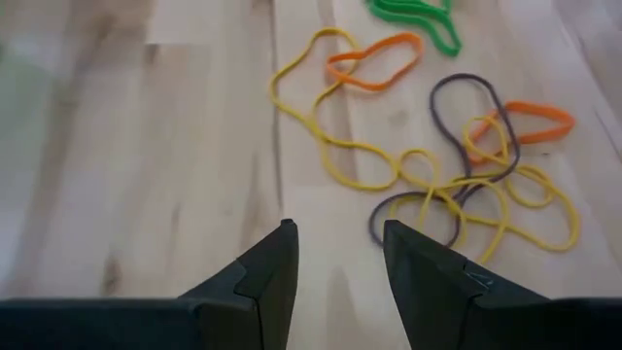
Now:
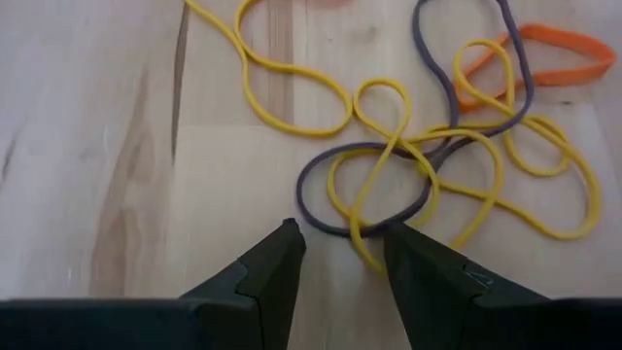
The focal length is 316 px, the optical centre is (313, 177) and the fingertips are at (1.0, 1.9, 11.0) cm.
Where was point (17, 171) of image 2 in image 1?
[184, 224]
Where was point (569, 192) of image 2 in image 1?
[556, 216]
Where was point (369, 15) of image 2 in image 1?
[400, 103]
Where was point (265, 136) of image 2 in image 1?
[342, 192]
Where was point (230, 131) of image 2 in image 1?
[318, 190]
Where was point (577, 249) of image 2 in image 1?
[567, 257]
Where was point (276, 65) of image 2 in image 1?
[342, 143]
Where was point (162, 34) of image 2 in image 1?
[263, 128]
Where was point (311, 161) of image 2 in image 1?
[377, 207]
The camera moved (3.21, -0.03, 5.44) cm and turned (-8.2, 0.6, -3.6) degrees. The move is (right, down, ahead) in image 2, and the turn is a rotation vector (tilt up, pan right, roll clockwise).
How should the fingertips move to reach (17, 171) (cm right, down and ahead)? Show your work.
Match in image 1: (184, 224)
Lens distortion: small
Corrected for the turn = (184, 224) rotated by (8.2, -0.6, 3.6) degrees = (180, 170)
Shift in x = 180 - 17 = 163 px
Pixels from centre = 180 - 313 = -133 px
Depth = (focal length · move right - pixels from centre · move ahead) / shift = (316 · 3.21 - (-133) · 5.44) / 163 = (1014.36 - (-723.52)) / 163 = 1737.88 / 163 = 10.7 cm
Right of the camera ≈ -10.2 cm
Down from the camera ≈ -0.2 cm
Offset = (right, down, depth) - fingertips = (-10.2, -0.2, 10.7) - (1.0, 1.9, 11.0) = (-11.2, -2.1, -0.3) cm
Between the fingers? no
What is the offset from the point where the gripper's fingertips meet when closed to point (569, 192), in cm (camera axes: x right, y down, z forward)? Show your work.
Match in image 1: (556, 216)
Lens distortion: small
Corrected for the turn = (556, 216) rotated by (8.2, -0.6, 3.6) degrees = (547, 185)
Shift in x = 547 - 569 = -22 px
Pixels from centre = 547 - 313 = 234 px
Depth = (focal length · move right - pixels from centre · move ahead) / shift = (316 · 3.21 - 234 · 5.44) / (-22) = (1014.36 - 1272.96) / (-22) = -258.6 / (-22) = 11.8 cm
Right of the camera ≈ 9.7 cm
Down from the camera ≈ 0.5 cm
Offset = (right, down, depth) - fingertips = (9.7, 0.5, 11.8) - (1.0, 1.9, 11.0) = (8.7, -1.4, 0.8) cm
Between the fingers? no
